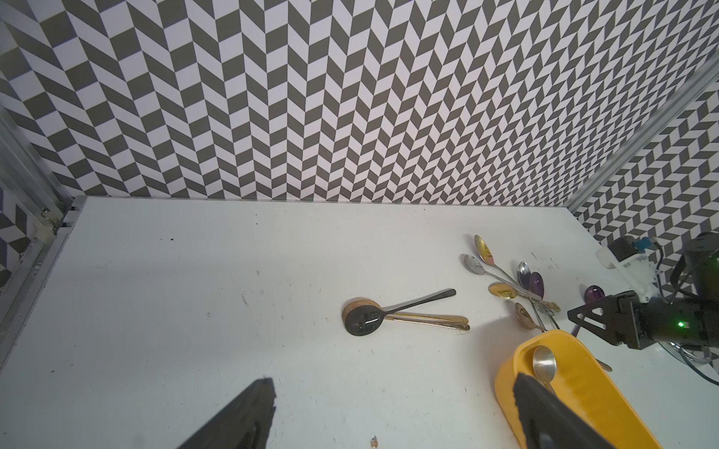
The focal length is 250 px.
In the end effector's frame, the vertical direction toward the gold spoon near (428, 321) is down.
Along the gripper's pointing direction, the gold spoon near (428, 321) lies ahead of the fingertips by 243 millimeters.
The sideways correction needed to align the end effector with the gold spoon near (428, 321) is 81 millimeters right.
